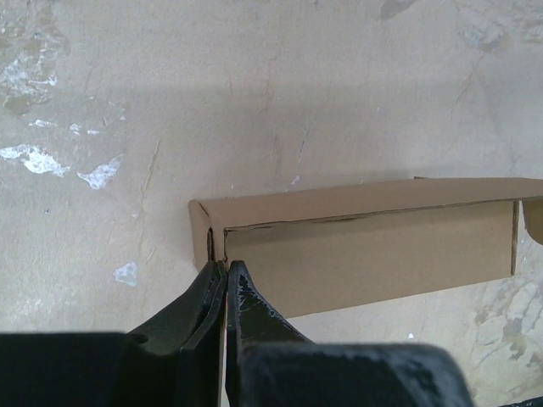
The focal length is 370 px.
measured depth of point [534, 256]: 37.2 cm
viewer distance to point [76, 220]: 22.9 cm
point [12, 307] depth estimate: 22.3 cm
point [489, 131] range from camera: 32.9 cm
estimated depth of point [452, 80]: 30.9 cm
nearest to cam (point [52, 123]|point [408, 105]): point [52, 123]
